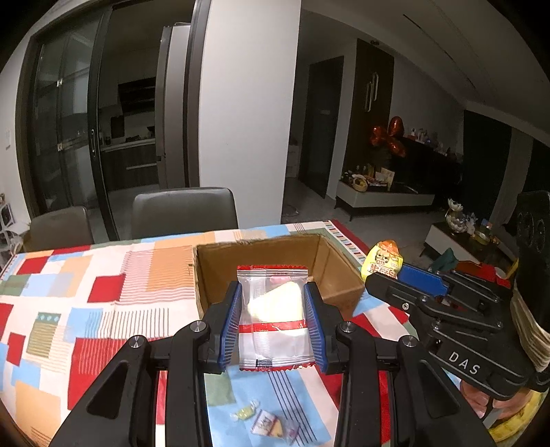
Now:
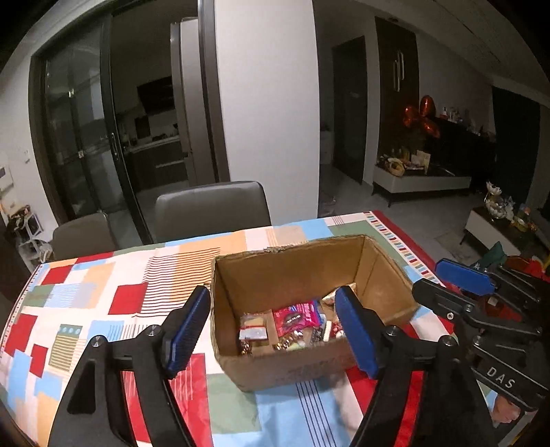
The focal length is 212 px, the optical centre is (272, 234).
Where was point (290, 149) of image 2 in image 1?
[259, 161]
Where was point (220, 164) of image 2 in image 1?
[191, 171]
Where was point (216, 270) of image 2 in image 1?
[197, 256]
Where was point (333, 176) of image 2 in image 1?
[298, 190]
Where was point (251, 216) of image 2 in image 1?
[221, 220]
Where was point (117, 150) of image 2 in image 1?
[95, 147]
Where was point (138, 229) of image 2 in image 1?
[106, 227]
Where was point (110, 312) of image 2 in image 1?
[89, 300]
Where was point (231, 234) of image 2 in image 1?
[202, 234]
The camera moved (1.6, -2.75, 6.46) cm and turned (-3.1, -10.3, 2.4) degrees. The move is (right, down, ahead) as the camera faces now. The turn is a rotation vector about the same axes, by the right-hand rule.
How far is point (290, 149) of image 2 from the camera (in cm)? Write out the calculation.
Same point in image 1: (259, 161)
Lens distortion: small
Corrected for the turn = (259, 161) rotated by (3.1, 10.3, -2.4) degrees = (294, 147)
Parallax in x = 294 - 290 = 4 px, too small to triangulate
Depth by eye ≈ 125.7 cm
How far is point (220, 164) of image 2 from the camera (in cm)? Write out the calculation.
Same point in image 1: (191, 171)
Lens distortion: too large to triangulate
Depth by eye ≈ 122.5 cm
